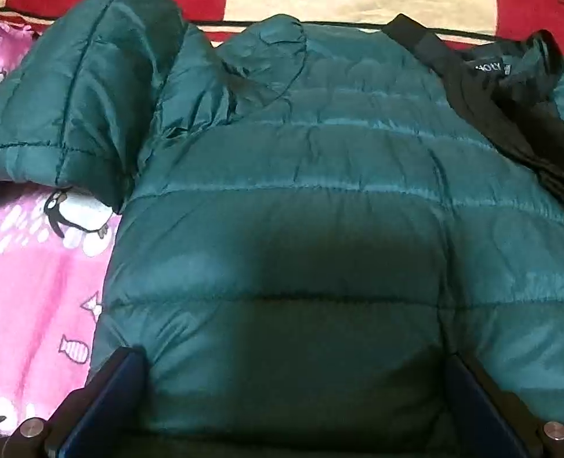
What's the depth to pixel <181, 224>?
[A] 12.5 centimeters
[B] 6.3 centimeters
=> A
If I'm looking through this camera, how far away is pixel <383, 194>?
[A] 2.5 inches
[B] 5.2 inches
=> B
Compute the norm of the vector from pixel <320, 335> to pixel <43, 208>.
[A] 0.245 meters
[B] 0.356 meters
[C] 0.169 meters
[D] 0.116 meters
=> C
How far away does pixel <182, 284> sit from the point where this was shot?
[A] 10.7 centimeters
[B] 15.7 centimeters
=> A
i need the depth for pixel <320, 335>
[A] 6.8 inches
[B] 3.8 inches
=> B
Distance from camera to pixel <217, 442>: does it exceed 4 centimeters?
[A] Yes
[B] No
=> A
